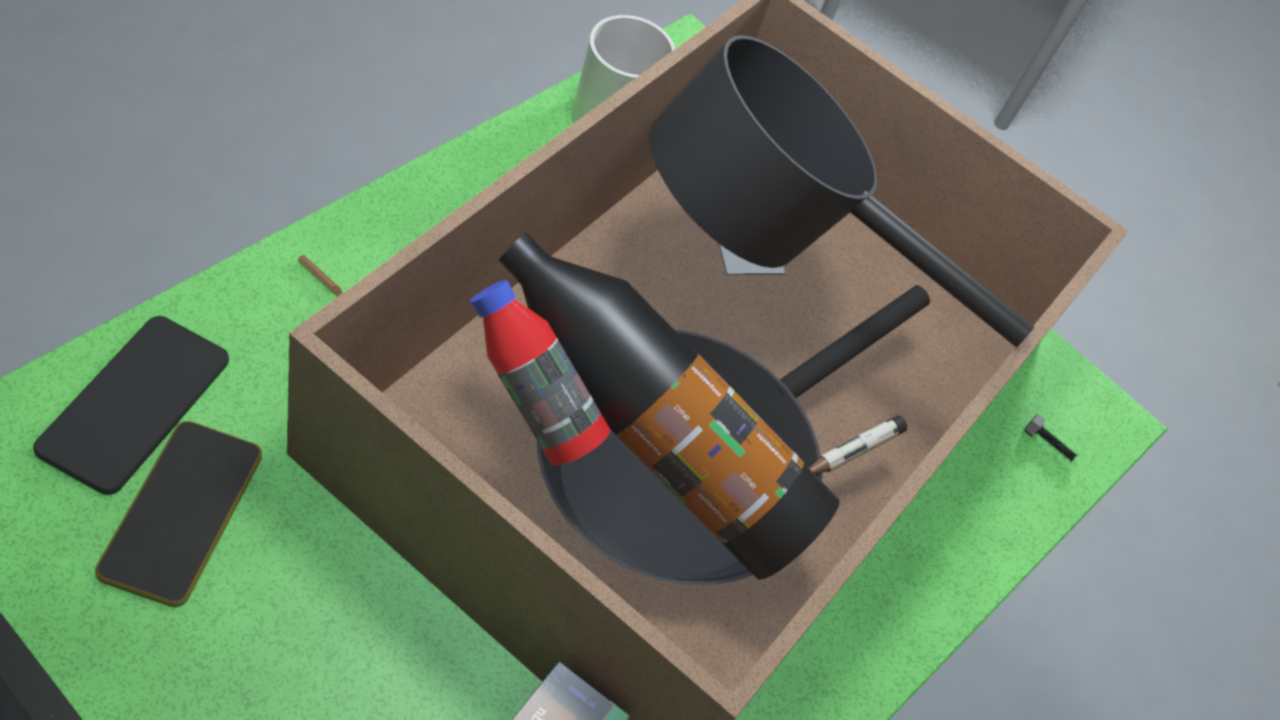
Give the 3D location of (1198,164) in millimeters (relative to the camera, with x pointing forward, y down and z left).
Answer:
(2581, -368, -1050)

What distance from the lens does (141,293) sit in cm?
192.1

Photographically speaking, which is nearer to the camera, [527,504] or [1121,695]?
[527,504]

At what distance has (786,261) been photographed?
1.136m

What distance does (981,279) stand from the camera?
1.324 metres

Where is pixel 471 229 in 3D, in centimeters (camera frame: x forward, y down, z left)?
(106.5, -10.1, 13.1)

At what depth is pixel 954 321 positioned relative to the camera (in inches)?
52.03

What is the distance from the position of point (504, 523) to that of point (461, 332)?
0.311 m

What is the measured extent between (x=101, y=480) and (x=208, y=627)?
0.143m

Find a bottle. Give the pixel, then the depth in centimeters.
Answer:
[677,412], 100.0 centimeters

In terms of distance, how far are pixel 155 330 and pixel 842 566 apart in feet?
1.919

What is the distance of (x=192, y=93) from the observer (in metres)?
2.142

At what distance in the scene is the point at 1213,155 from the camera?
260.6 cm

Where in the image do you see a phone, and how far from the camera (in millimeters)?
(131, 405), 1076 millimeters

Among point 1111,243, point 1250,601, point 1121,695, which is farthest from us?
point 1250,601

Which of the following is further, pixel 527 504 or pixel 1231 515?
pixel 1231 515

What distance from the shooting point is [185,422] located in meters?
1.078

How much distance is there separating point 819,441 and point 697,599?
19.9 centimetres

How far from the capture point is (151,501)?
103.5cm
